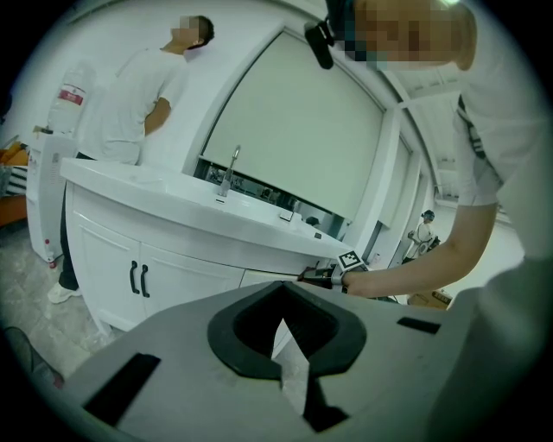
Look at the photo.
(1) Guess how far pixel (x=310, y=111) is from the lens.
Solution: 35in.
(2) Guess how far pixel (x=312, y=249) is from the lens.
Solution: 14in.
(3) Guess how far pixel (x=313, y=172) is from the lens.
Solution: 40in.
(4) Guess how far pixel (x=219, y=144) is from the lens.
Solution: 30in.
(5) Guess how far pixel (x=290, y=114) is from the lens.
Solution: 33in.
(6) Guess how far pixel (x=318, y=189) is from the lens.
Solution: 42in.
